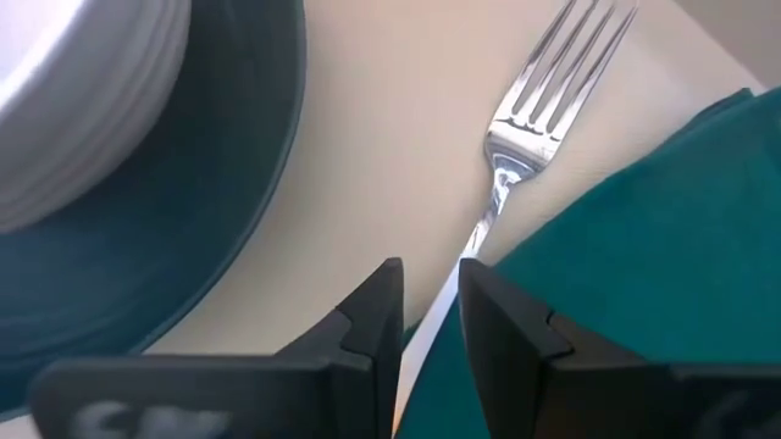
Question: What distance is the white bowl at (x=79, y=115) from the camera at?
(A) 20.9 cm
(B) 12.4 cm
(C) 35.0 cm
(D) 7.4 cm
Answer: D

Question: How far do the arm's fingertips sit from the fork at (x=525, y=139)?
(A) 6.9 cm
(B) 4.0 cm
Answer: A

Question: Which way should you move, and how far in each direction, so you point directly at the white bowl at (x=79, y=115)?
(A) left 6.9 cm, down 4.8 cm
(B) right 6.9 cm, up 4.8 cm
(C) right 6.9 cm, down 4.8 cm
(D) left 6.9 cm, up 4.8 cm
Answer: D

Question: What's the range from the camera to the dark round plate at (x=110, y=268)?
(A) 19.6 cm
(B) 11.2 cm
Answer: B

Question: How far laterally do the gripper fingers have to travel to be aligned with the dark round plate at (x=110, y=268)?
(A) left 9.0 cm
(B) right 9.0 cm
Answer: A

